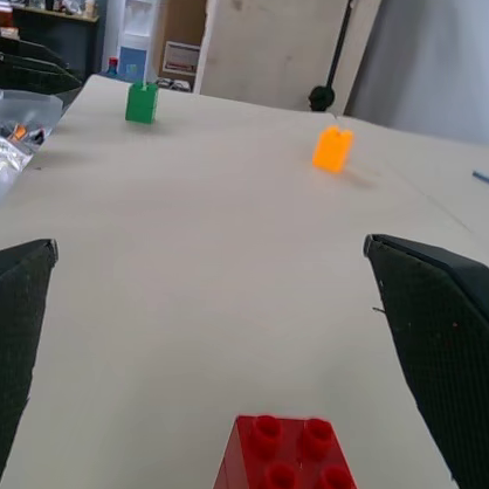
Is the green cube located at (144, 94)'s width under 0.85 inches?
No.
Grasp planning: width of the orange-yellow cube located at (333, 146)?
1.3 inches.
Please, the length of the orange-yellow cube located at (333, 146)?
1.9 inches.
